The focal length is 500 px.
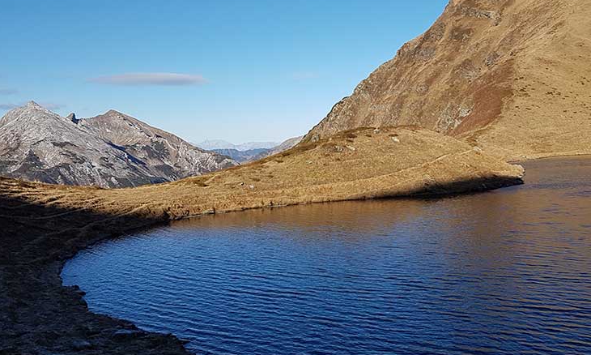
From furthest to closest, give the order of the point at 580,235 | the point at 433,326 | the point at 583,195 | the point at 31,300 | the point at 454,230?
the point at 583,195, the point at 454,230, the point at 580,235, the point at 31,300, the point at 433,326

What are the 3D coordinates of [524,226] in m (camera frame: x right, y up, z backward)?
(22.52, -4.84, -48.03)

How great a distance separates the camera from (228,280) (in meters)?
36.7

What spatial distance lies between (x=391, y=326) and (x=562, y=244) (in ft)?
72.3

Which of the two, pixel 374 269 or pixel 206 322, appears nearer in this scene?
pixel 206 322

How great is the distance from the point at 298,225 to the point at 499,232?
2370 cm

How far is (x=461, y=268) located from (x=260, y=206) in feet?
159

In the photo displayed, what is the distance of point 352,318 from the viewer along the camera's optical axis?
2625 cm

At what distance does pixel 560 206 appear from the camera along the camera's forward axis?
5841 cm

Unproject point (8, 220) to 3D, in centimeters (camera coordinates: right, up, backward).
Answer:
(-2944, -439, -5307)

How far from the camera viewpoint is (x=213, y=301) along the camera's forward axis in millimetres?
31716

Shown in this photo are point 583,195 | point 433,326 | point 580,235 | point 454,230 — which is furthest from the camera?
point 583,195

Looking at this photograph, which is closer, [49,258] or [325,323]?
[325,323]

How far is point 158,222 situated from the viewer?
7043cm

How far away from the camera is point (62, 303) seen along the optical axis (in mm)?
31106

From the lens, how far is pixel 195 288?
35161mm

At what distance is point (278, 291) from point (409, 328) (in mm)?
10993

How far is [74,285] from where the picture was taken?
3732cm

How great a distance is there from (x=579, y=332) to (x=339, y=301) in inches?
499

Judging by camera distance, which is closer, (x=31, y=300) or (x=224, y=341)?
(x=224, y=341)

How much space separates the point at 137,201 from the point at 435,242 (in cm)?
4828

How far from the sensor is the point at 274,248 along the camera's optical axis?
47724mm

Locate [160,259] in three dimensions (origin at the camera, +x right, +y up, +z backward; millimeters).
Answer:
(-12133, -7447, -45898)
